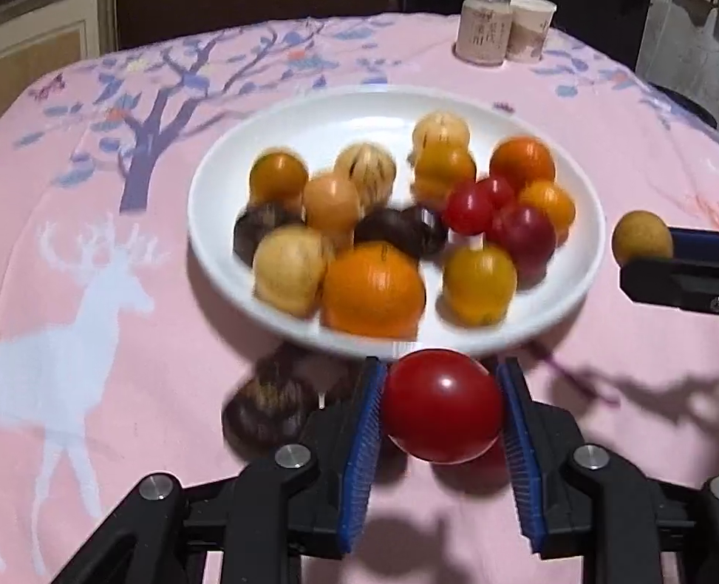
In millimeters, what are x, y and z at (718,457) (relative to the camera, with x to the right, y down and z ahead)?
(179, 92, 169)

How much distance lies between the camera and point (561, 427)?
0.279 feet

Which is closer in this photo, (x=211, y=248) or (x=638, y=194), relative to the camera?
(x=211, y=248)

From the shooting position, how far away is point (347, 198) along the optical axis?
0.24 meters

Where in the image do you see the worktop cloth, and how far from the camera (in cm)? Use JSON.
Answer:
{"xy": [77, 438], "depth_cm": 18.2}

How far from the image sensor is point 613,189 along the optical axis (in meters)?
0.32

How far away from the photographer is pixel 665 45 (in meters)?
1.29

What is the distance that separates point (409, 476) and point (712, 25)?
5.957 feet

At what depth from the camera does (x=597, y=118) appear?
412 mm

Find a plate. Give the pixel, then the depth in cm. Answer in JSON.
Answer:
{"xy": [225, 187], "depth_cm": 27.7}

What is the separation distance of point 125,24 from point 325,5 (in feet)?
1.99

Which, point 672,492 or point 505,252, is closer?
point 672,492

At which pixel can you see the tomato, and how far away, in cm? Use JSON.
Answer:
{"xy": [443, 406], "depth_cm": 10.2}

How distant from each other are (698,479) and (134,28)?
146.6 cm

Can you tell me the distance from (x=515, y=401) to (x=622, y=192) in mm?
303

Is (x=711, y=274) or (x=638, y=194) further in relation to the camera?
(x=638, y=194)

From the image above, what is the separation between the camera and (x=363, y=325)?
0.20 metres

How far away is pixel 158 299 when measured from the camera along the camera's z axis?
244mm

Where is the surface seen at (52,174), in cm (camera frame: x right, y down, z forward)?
(-27.7, -9.4, 32.7)

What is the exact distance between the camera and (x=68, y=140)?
14.57 inches
